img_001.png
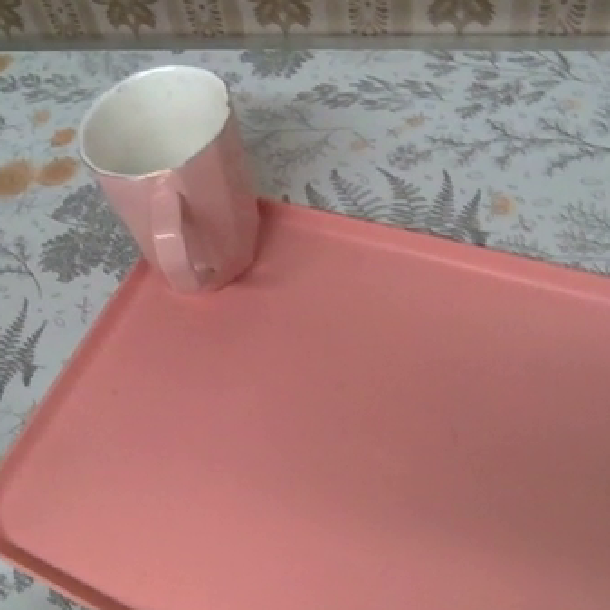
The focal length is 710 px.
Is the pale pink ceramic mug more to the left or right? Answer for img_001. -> left
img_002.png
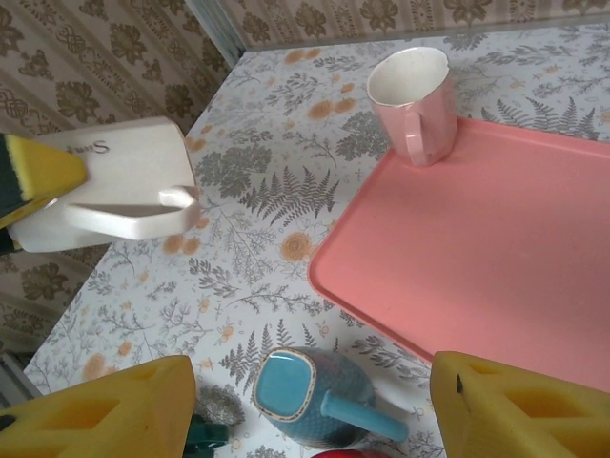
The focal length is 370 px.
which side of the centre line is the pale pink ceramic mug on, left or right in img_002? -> right
